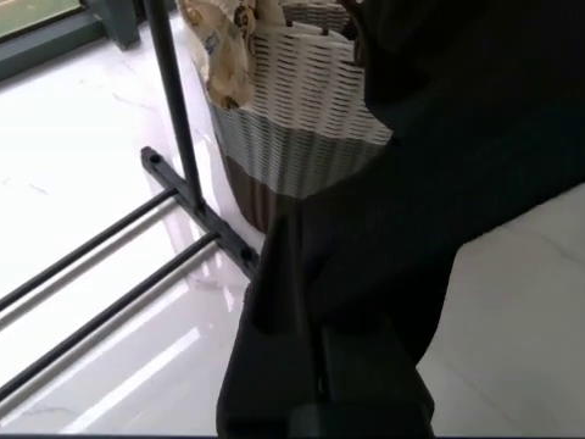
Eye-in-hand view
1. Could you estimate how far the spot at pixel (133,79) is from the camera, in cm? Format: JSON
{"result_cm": 106.5}
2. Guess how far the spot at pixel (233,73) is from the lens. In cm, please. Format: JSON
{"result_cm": 42.7}
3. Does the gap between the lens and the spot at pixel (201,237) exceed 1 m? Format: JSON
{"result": false}
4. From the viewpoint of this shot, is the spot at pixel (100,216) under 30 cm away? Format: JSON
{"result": false}
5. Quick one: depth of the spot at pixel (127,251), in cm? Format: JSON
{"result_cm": 77.0}
